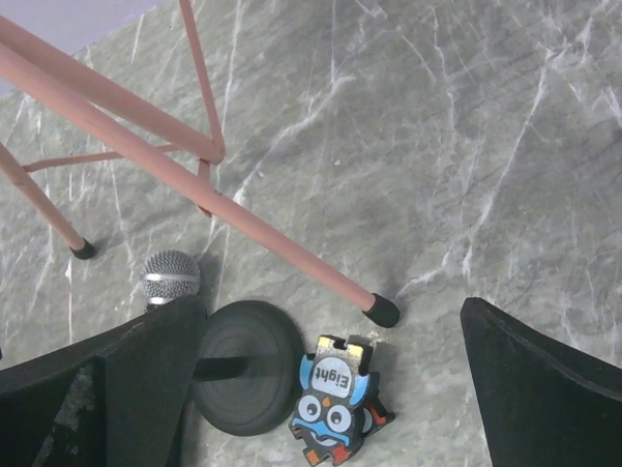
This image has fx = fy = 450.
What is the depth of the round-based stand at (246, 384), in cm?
35.7
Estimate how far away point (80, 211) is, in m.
0.506
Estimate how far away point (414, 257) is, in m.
0.341
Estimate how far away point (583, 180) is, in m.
0.304
